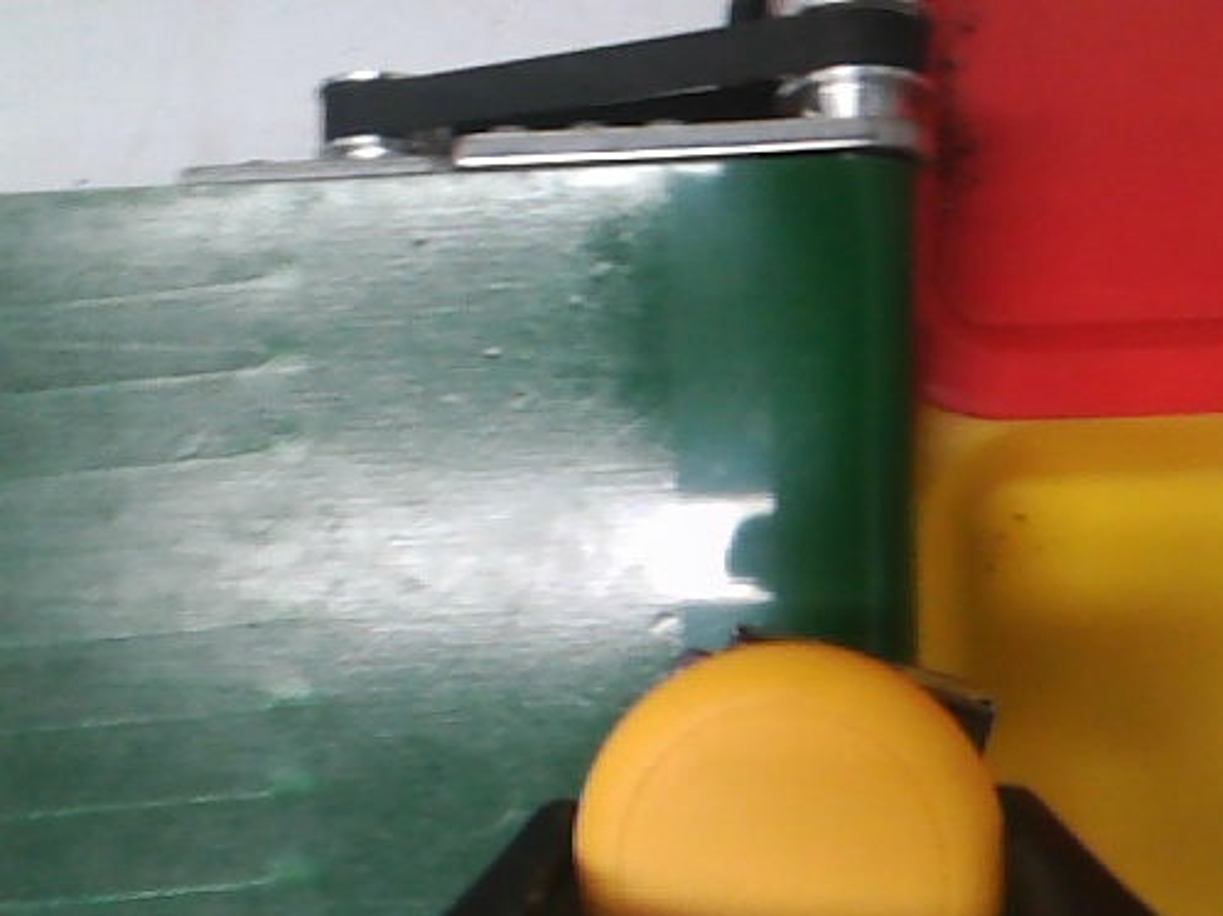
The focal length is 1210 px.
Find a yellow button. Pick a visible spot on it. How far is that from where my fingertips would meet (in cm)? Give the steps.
Where the fingertips would meet: pixel (808, 892), depth ≈ 11.7 cm
Yellow button: pixel (794, 877), depth ≈ 9.8 cm
Forward = object depth - fingertip depth = 9.8 - 11.7 = -1.9 cm
Right of the fingertips ≈ -0.2 cm
Down from the fingertips ≈ -0.6 cm
Total distance = √(forward² + right² + down²) = √((-1.9)² + (-0.2)² + (-0.6)²) = 2.0 cm
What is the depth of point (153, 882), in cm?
21.3
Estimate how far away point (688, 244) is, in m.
0.207
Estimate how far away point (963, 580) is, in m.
0.275
